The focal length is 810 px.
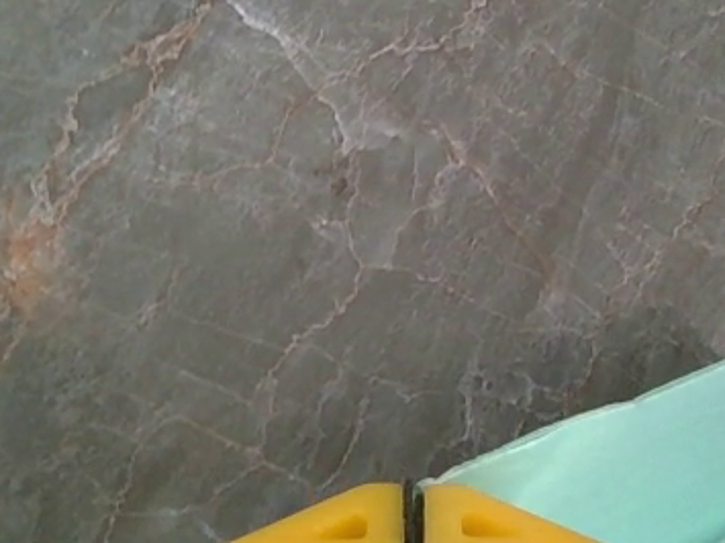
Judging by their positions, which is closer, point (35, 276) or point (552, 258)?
point (35, 276)

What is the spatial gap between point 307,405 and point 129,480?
0.107 ft

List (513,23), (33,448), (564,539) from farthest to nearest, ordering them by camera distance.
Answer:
1. (513,23)
2. (33,448)
3. (564,539)

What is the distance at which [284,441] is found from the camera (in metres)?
0.15

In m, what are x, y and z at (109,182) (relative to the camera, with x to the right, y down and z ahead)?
(-0.044, -0.016, 0.142)

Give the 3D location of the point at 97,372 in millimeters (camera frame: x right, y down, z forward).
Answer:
(-44, 17, 136)

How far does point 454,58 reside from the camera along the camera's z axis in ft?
0.56

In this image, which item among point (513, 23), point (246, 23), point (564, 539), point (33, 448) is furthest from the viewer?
point (513, 23)

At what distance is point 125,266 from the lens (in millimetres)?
140

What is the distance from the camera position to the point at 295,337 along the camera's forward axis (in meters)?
0.15

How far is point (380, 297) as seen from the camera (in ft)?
0.51

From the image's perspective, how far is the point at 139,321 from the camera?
5.51 inches

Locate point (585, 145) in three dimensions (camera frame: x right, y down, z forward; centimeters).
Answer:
(5.1, -2.9, 18.1)

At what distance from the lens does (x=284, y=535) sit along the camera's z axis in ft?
0.26

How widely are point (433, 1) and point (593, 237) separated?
0.06 m

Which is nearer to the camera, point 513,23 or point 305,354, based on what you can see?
point 305,354

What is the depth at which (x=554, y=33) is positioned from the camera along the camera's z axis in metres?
0.18

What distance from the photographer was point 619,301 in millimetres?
177

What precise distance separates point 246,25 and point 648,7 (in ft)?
0.34

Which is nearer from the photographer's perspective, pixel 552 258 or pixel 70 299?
pixel 70 299

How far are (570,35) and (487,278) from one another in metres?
0.06

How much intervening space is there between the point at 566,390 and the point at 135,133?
100mm

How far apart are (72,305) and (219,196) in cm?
3.2
